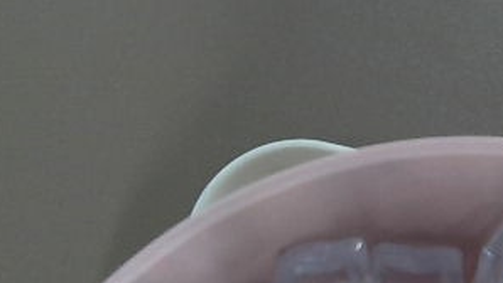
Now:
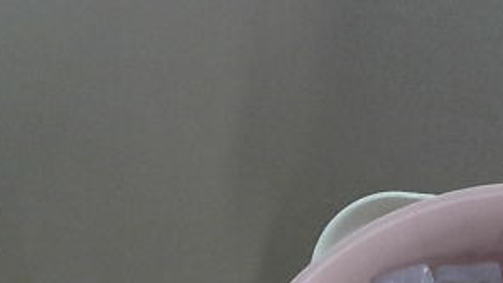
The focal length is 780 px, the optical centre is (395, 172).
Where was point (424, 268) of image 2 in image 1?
[357, 244]
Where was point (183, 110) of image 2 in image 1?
out of view
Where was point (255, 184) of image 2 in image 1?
[140, 98]
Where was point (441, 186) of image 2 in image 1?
[388, 136]
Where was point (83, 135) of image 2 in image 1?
out of view
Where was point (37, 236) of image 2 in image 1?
out of view
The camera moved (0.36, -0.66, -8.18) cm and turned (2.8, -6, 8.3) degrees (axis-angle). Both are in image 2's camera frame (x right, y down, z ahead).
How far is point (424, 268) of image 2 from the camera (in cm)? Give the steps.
Match in image 1: (357, 244)
Lens distortion: small
With the camera's turn undone = (357, 244) rotated by (-2.8, 6, -8.3) degrees = (452, 281)
Shift in x = 452 - 424 = 28 px
Pixels from centre = 452 - 395 = 57 px
Depth = (focal length · move right - pixels from centre · move ahead) / shift = (780 · 0.36 - 57 · (-8.18)) / 28 = (280.8 - (-466.26)) / 28 = 747.06 / 28 = 26.7 cm
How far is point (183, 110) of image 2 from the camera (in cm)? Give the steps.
Match in image 1: out of view, so can't triangulate
Depth by eye ≈ 36.4 cm
